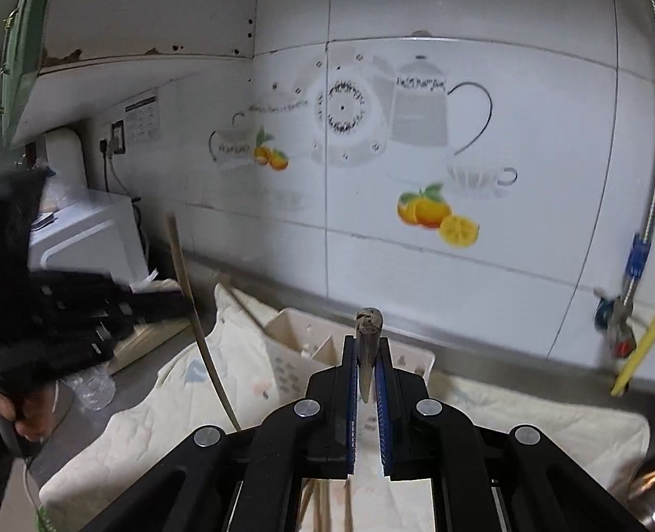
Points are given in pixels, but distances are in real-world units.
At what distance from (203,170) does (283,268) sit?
22.8 cm

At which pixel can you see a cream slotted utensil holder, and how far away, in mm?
(290, 329), 409 mm

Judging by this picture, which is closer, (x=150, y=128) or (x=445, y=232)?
(x=445, y=232)

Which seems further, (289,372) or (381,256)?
(381,256)

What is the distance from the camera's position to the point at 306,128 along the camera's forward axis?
386 millimetres

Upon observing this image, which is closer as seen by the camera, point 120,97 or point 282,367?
point 282,367

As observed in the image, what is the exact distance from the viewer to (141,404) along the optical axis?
415mm

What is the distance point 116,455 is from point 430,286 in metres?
0.50

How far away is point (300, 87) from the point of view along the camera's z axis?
1.198 ft

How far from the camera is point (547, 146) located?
0.815ft

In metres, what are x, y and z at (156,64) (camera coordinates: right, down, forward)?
(-0.218, -0.245, 0.296)

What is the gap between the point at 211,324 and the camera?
0.61 meters

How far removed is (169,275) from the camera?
2.226 ft

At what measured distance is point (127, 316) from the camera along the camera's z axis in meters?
0.17

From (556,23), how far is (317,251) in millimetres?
424

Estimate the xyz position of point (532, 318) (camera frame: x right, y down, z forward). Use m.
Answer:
(0.247, 0.064, 0.328)

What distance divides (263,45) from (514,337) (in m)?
0.52

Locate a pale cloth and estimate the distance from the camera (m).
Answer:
(519, 412), 0.340 m

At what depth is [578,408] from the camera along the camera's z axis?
29.7 centimetres
